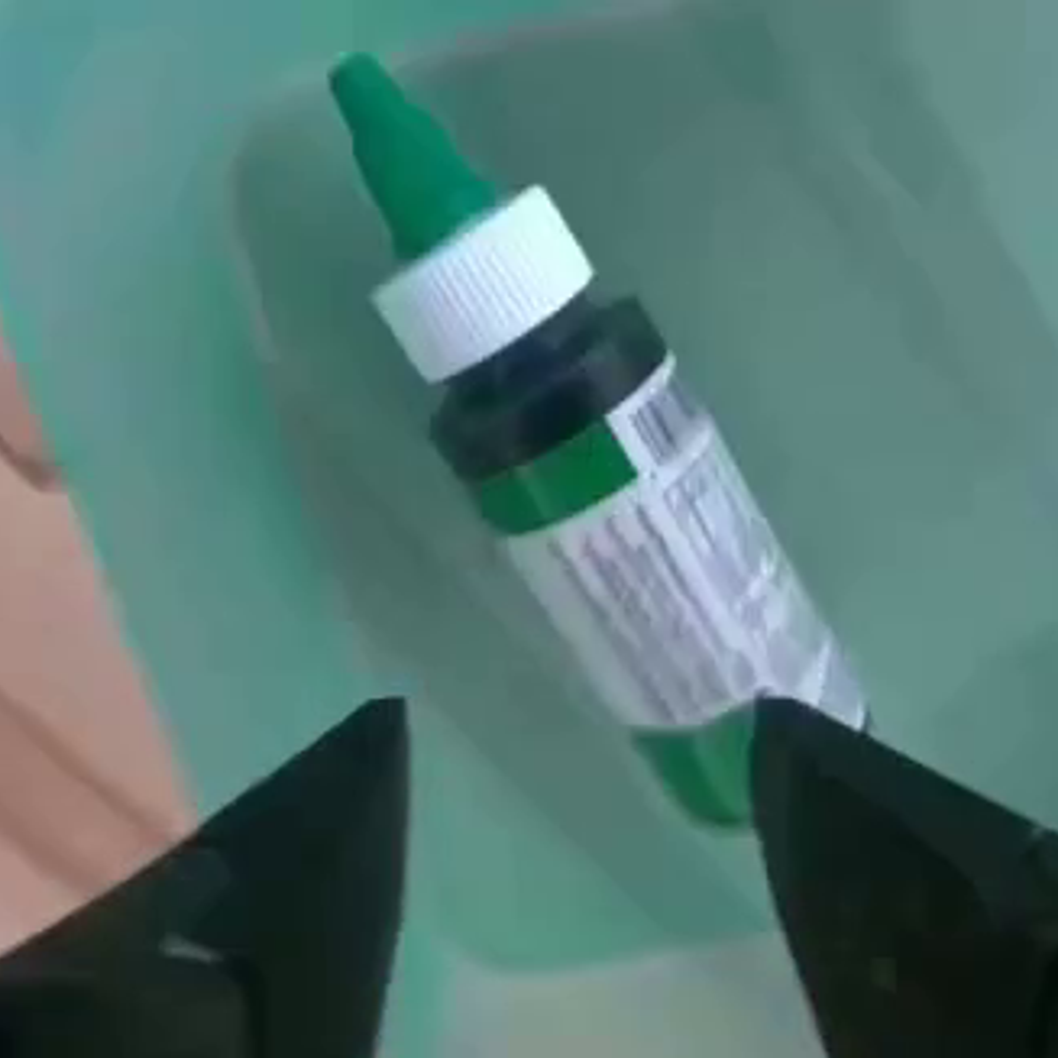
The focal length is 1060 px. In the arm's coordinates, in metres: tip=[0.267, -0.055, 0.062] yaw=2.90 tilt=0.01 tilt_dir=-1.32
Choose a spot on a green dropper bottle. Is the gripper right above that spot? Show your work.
Green dropper bottle: pixel (574, 454)
Where the gripper would land: (566, 537)
Gap right in the image ≈ -0.002 m
Gap up in the image ≈ 0.025 m
Image right, in the arm's axes = (cos(yaw), sin(yaw)) = (cos(2.90), sin(2.90)) = (-0.971, 0.239)
Image up, in the arm's axes = (-sin(yaw), cos(yaw)) = (-0.239, -0.971)
Move = gap right · image right + gap up · image up = -0.002 · (-0.971, 0.239) + 0.025 · (-0.239, -0.971) = (-0.004, -0.025) m
Target = tip + move = (0.267, -0.055) + (-0.004, -0.025) = (0.263, -0.080) m
Distance to move = √((-0.004)² + (-0.025)²) = 0.025 m
Lined up (within 0.02 m)? 0.025 ≥ 0.02, so no
